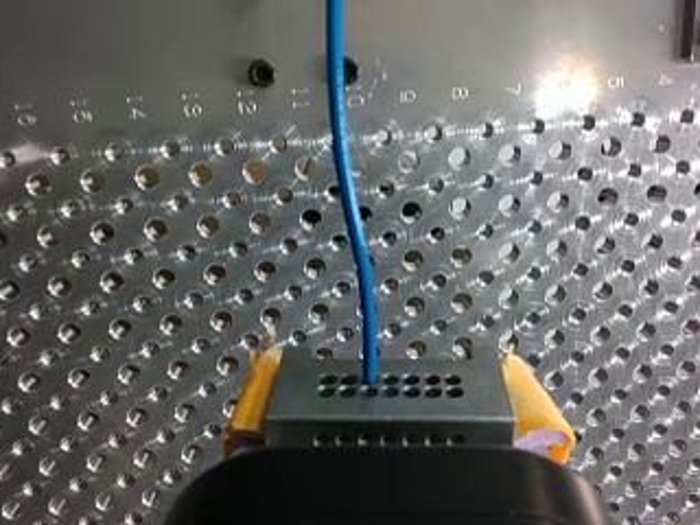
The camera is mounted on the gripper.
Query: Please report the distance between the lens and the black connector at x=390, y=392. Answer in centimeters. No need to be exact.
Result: approximately 11 centimeters
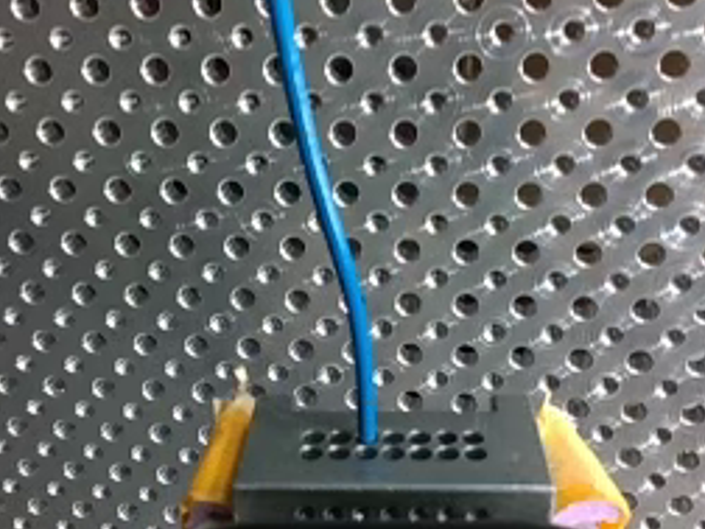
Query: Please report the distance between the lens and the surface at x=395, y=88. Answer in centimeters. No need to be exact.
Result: approximately 27 centimeters
